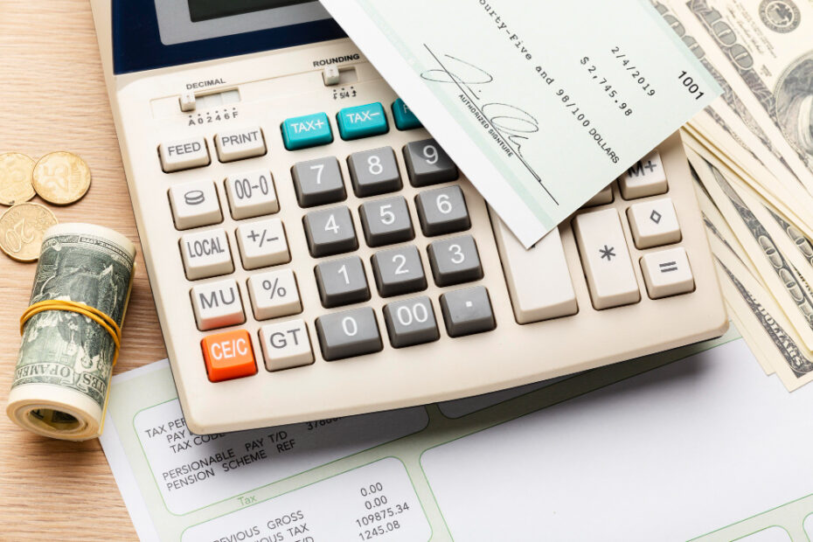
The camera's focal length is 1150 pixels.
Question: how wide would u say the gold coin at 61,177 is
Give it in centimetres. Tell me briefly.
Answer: 2.1 centimetres wide.

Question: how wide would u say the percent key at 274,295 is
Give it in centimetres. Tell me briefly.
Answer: 1.7 centimetres wide.

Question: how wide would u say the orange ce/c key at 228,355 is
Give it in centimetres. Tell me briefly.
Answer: 1.6 centimetres wide.

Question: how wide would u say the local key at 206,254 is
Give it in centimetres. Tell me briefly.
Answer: 1.6 centimetres wide.

